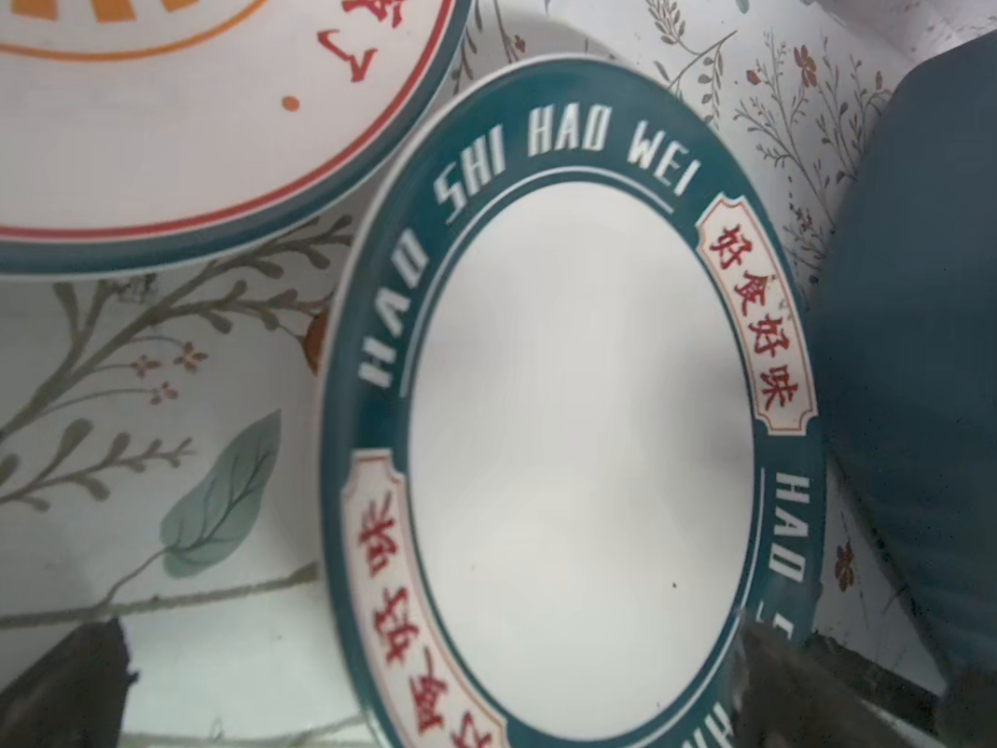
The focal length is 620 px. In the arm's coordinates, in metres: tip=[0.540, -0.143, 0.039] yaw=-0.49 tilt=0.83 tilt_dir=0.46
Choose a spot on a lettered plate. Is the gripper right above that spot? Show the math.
Lettered plate: pixel (574, 450)
Where the gripper would land: (362, 627)
Gap right in the image ≈ 0.068 m
Gap up in the image ≈ 0.026 m
Image right, in the arm's axes = (cos(yaw), sin(yaw)) = (cos(-0.49), sin(-0.49)) = (0.882, -0.471)
Image up, in the arm's axes = (-sin(yaw), cos(yaw)) = (0.471, 0.882)
Move = gap right × image right + gap up × image up = 0.068 × (0.882, -0.471) + 0.026 × (0.471, 0.882) = (0.072, -0.009) m
Target = tip + move = (0.540, -0.143) + (0.072, -0.009) = (0.612, -0.152) m
Length of the move = √(0.072² + (-0.009)²) = 0.073 m
Lined up (within 0.02 m)? 0.073 ≥ 0.02, so no
